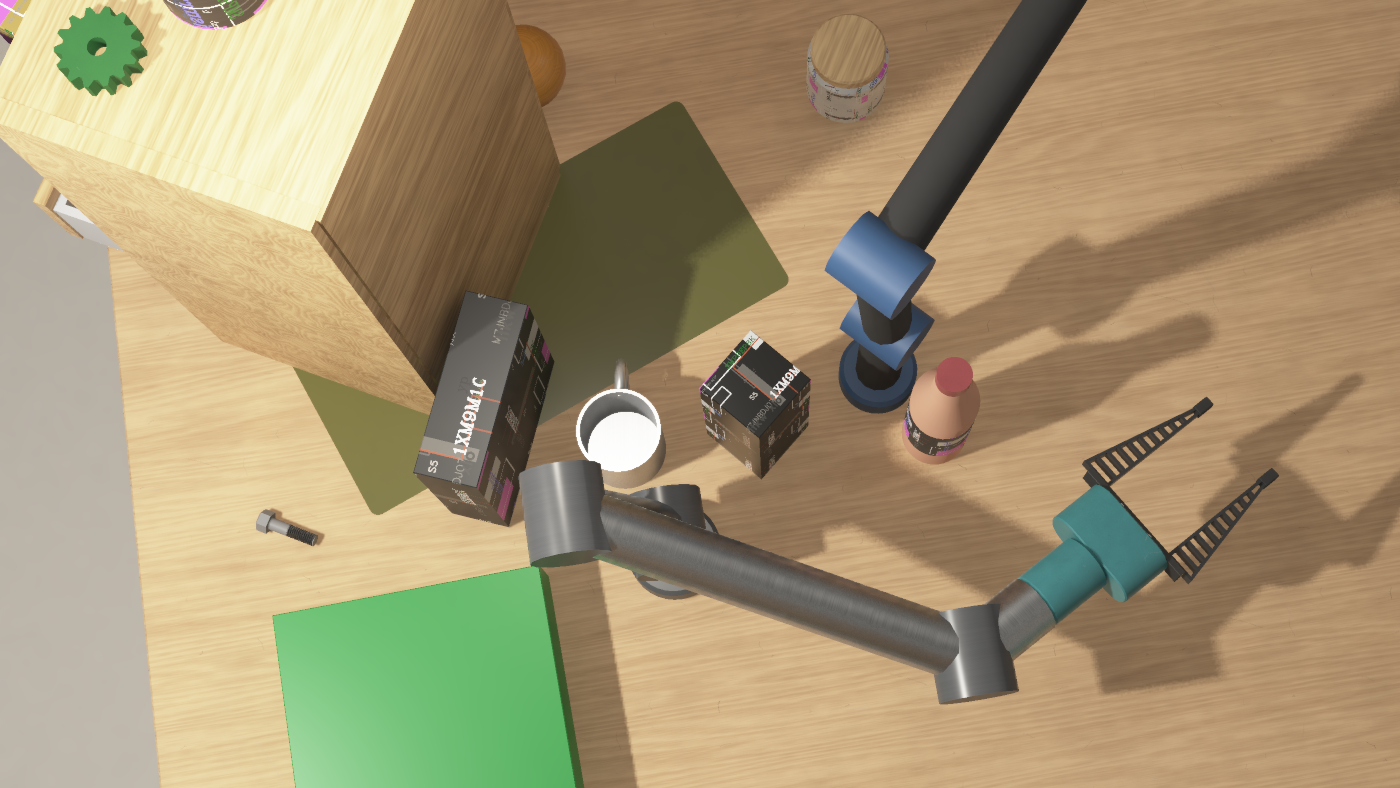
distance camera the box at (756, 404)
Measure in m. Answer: Approximately 1.67 m.
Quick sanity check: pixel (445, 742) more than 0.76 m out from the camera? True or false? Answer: True.
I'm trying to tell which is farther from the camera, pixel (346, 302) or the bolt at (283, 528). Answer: The bolt at (283, 528).
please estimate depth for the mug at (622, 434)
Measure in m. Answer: Approximately 1.85 m.
